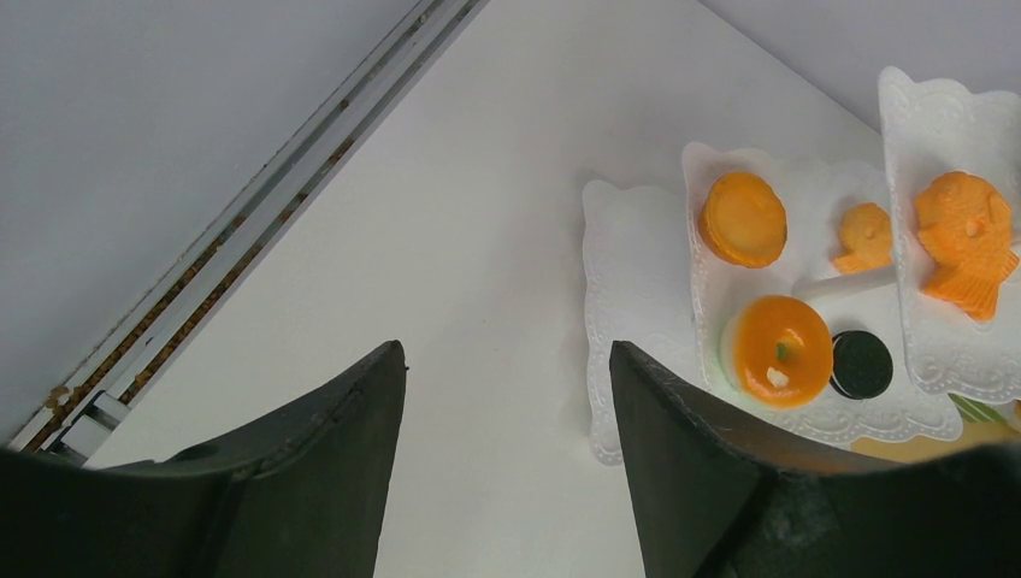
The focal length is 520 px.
Input: Determine the vector, in cm, from the camera's origin to the black round, with components along x right, y down, z forward.
Output: (23.2, 4.7, 34.1)
Input: What is the position of the round orange toy tart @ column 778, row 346 in cm, measured from the camera along the axes x right, y down, z forward?
Output: (15.7, 3.3, 30.5)
